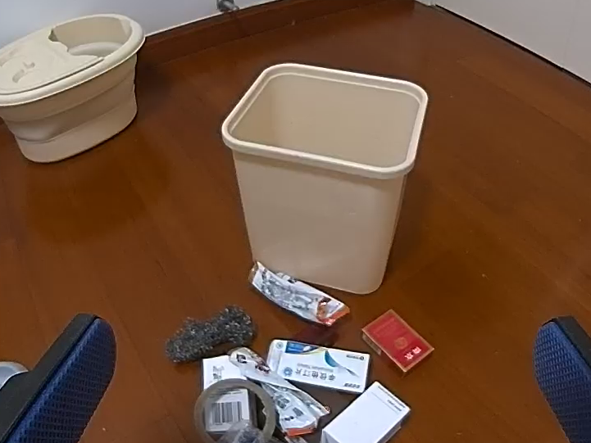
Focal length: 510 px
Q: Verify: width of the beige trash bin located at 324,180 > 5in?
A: Yes
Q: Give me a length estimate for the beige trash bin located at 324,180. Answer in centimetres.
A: ~30.8cm
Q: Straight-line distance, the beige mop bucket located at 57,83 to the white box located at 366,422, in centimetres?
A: ~75.7cm
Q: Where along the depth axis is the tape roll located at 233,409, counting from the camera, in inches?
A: ~20.9in
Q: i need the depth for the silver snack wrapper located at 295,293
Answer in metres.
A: ~0.698m
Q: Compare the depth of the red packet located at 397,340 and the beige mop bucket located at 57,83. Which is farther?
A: The beige mop bucket
